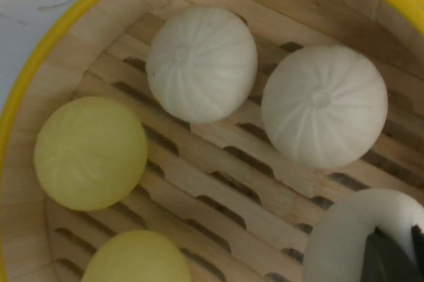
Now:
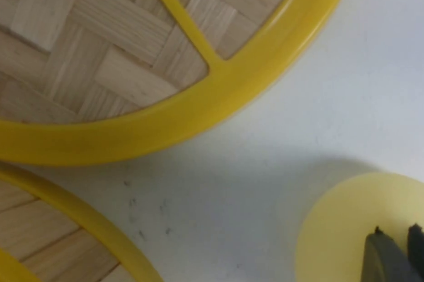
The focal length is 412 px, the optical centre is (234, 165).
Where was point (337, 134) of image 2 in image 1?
out of view
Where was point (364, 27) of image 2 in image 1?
out of view
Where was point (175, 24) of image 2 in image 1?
out of view
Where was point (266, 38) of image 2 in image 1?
out of view
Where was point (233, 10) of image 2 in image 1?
out of view
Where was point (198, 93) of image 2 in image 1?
out of view
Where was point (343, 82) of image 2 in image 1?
out of view
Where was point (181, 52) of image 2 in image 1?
out of view
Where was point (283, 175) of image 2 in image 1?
out of view
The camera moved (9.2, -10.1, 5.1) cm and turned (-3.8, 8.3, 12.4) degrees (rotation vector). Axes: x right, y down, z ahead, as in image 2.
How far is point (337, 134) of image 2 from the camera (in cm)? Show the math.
Same point in image 1: out of view, so can't triangulate
Estimated depth ≈ 14.5 cm
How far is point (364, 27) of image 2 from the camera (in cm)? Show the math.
Same point in image 1: out of view, so can't triangulate
Estimated depth ≈ 14.0 cm
